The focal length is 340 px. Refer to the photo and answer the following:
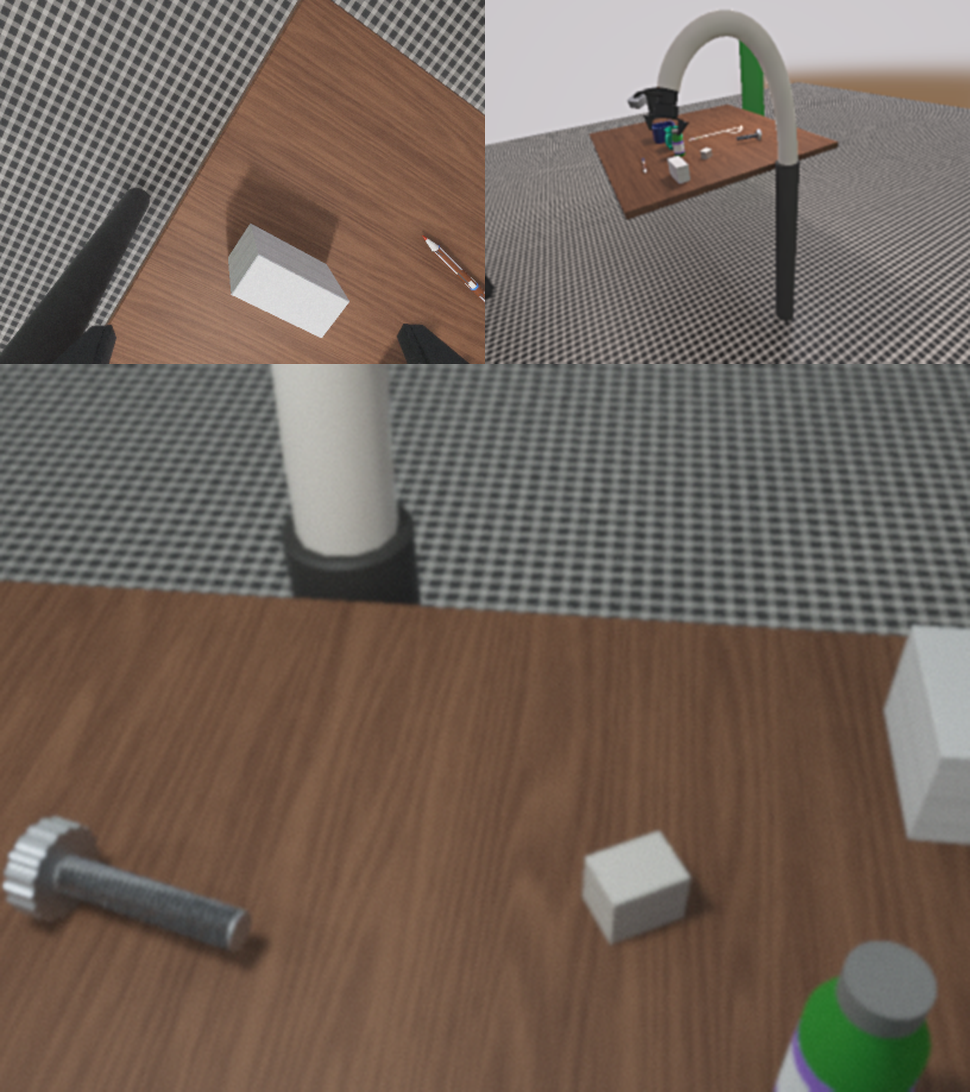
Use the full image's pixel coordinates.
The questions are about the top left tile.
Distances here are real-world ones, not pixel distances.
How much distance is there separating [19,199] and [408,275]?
120.8 centimetres

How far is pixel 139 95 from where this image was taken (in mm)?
1078

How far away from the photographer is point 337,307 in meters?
0.30

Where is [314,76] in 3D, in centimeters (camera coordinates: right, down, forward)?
(6.4, -9.3, 30.1)

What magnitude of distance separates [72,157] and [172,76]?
42.4 centimetres

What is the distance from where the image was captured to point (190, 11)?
1021 millimetres

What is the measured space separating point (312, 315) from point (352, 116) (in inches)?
7.16

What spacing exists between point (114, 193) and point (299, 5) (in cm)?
101.9

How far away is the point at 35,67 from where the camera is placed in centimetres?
102.9

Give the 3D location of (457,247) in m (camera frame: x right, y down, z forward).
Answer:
(0.228, 0.070, 0.364)

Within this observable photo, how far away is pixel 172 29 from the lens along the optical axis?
1031 millimetres

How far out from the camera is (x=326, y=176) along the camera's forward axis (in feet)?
1.08

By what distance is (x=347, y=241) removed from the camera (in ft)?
1.15

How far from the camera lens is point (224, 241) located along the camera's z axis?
33.9 centimetres
